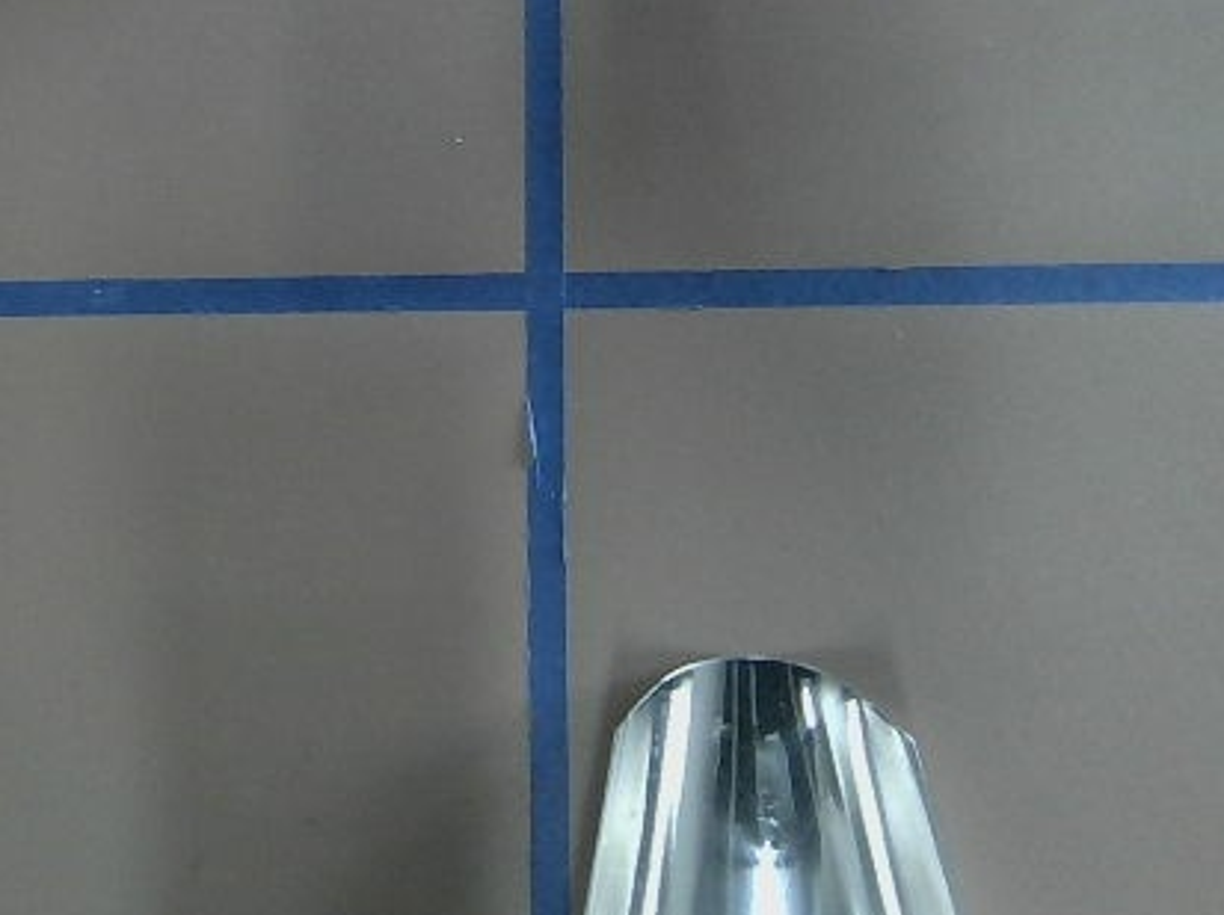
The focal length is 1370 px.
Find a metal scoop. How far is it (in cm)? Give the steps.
Position in the image: (763, 848)
Endpoints: (603, 821), (929, 821)
Size in pixels = 929 − 603 = 326 px
Actual size ≈ 7.7 cm
Distance from the camera = focal length × actual size ÷ size in pixels = 1370 × 7.7 ÷ 326 = 32.4 cm
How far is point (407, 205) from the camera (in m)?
0.370
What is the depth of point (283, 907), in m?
0.358
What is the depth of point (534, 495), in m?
0.359
